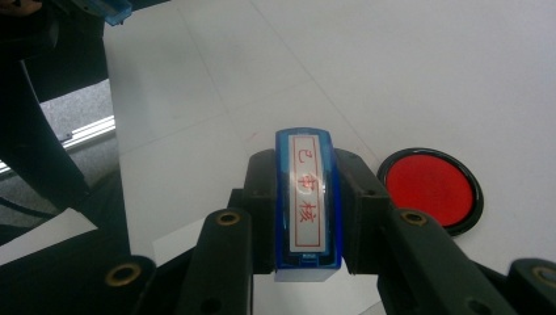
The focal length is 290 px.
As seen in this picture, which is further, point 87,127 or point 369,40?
point 87,127

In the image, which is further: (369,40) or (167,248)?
(369,40)

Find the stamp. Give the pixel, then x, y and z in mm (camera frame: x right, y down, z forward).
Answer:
(308, 200), at (9, 13, 86)

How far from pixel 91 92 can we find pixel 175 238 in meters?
1.52

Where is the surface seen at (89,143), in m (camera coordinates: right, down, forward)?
(-0.822, -0.058, 1.240)

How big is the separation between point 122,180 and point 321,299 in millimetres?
188

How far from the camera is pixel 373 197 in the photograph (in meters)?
0.07

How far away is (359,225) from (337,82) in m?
0.23

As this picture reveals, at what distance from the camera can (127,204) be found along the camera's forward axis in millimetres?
230

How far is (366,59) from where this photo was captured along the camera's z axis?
0.30 m

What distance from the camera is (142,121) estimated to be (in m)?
0.28

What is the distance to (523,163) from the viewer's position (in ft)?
0.70

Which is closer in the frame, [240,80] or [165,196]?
[165,196]

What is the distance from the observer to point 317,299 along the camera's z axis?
0.18 m

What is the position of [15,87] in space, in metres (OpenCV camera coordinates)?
(-0.283, -0.075, 0.305)

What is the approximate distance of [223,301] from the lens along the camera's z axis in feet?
0.15

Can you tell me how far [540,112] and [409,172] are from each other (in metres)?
0.14

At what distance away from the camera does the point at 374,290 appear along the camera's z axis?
0.577 ft
